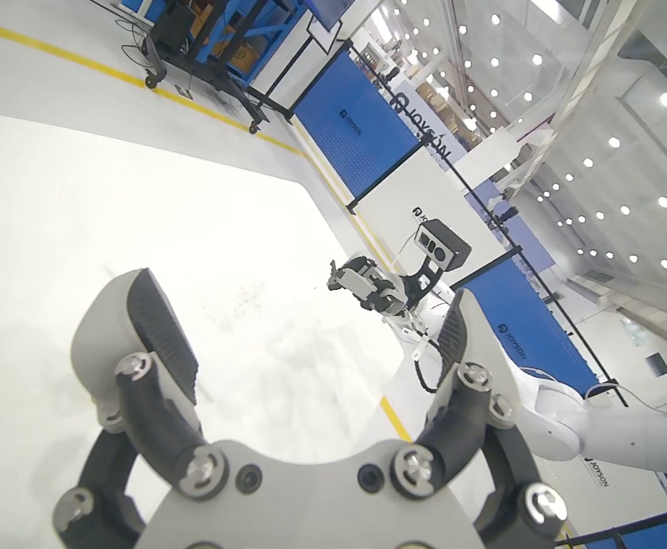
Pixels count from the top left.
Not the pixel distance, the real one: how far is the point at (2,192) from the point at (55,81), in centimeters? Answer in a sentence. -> Taking depth into account, the point at (2,192) and the point at (55,81) are 170.6 cm apart.
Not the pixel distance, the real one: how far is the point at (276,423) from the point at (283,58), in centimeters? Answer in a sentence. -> Taking depth into account, the point at (276,423) and the point at (283,58) are 369.5 cm apart.
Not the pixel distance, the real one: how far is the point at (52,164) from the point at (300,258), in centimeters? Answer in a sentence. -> Taking depth into account, the point at (52,164) and the point at (300,258) are 43.7 cm apart.
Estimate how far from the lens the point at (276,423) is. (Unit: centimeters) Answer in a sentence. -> Measured from the camera, the point at (276,423) is 37.5 cm away.
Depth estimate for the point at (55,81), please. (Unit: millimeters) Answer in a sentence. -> The distance from the camera to the point at (55,81) is 1268 mm.
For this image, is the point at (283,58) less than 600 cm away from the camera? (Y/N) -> Y
